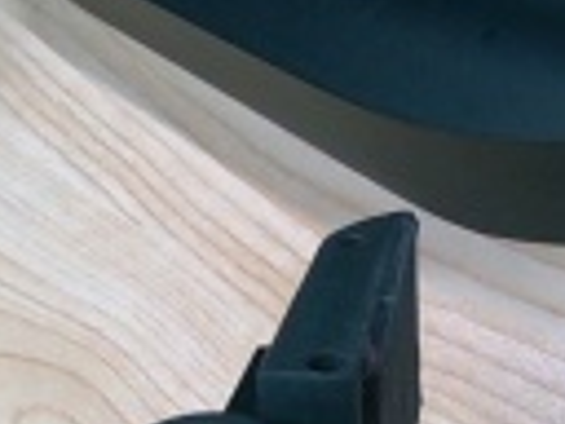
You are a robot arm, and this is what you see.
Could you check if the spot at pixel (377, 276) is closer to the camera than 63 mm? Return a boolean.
False
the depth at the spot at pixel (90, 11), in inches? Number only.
11.4
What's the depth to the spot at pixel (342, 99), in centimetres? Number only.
17.5
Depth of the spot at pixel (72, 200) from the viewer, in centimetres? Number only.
24.3
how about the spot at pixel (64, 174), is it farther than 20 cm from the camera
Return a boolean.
True
